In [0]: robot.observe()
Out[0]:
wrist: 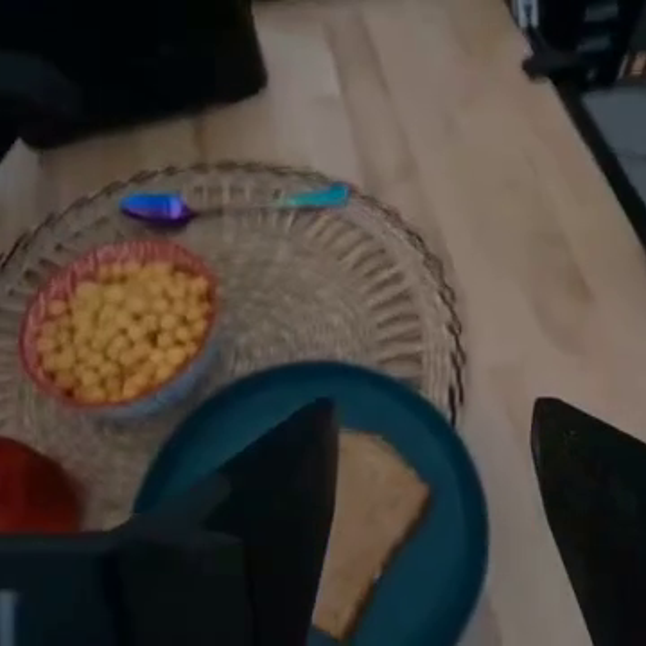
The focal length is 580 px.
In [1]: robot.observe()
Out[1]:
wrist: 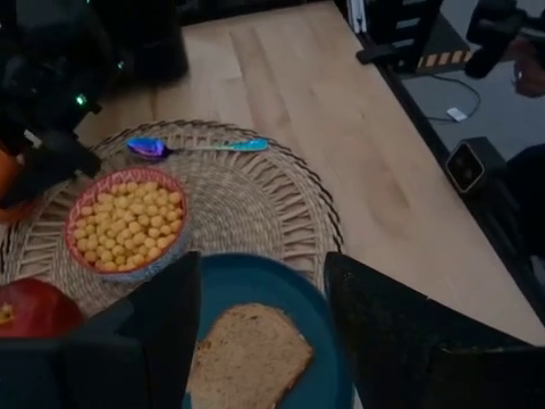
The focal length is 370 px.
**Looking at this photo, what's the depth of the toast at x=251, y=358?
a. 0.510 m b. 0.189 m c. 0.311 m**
c

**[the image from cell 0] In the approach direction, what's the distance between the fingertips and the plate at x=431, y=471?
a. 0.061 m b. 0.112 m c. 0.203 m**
c

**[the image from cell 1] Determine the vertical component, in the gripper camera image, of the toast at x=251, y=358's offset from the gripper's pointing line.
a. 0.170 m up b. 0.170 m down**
b

